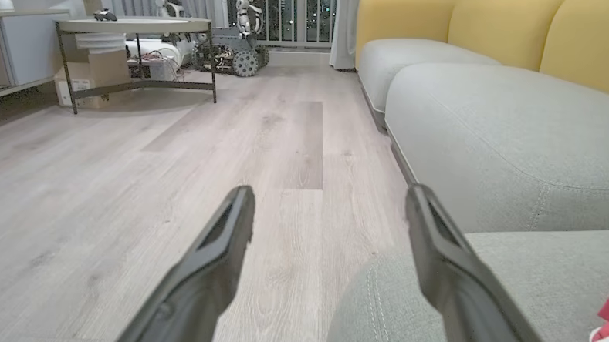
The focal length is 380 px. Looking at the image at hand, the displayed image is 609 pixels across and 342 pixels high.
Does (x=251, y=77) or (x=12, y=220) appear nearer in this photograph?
(x=12, y=220)

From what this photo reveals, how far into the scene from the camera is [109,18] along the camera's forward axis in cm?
217.1

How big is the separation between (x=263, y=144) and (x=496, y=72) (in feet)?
3.109

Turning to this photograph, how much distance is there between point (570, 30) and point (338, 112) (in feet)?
3.714

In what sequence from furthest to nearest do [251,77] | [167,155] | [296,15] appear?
[296,15]
[251,77]
[167,155]

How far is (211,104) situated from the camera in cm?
226.8

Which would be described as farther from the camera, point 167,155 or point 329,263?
point 167,155

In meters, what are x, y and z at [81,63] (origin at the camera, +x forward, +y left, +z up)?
(2.055, 1.173, 0.568)

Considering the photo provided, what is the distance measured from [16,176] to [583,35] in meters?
2.009

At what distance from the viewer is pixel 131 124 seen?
6.302 feet

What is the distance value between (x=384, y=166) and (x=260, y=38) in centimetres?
255.6

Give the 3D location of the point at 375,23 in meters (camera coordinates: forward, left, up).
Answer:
(2.624, -0.500, 1.037)

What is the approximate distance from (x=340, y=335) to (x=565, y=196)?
39.6cm

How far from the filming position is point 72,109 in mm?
2158

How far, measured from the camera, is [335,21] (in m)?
3.451

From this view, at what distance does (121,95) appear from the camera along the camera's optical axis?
7.981ft

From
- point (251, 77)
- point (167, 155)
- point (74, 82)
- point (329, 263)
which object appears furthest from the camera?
point (251, 77)

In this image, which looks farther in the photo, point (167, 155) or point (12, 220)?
point (167, 155)

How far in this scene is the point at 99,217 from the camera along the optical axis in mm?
1125

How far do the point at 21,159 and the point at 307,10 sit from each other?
2891mm

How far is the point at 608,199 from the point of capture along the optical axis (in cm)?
52.1

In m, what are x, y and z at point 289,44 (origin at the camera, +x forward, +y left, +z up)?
(3.839, 0.156, 1.281)

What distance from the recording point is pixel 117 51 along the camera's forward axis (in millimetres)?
2203
